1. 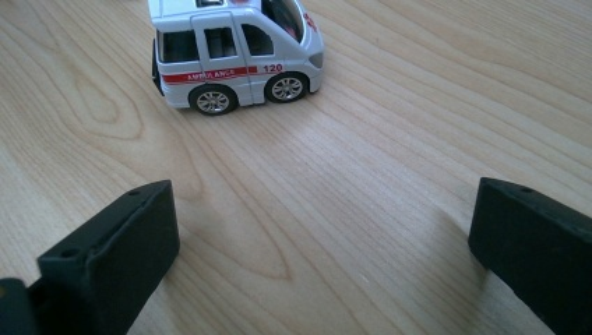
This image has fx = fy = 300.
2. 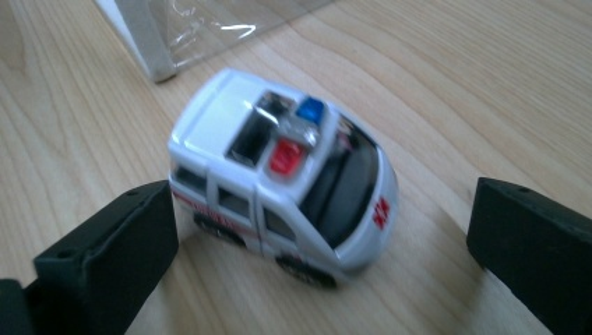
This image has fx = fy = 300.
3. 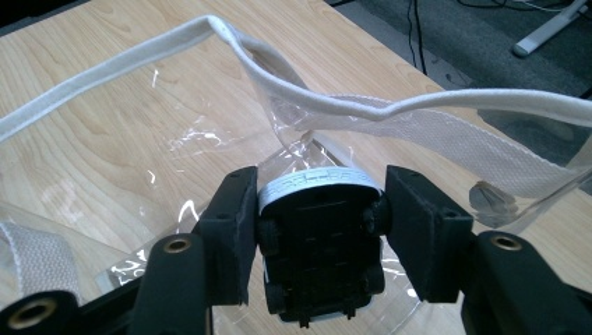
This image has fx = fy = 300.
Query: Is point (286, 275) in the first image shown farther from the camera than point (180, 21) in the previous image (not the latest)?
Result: no
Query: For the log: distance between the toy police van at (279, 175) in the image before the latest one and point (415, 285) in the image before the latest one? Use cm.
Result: 5.4
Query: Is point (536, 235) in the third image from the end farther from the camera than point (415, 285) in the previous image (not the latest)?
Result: no
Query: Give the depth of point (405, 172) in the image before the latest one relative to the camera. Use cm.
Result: 10.8
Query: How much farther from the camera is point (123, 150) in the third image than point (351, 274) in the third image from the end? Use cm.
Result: 22.5
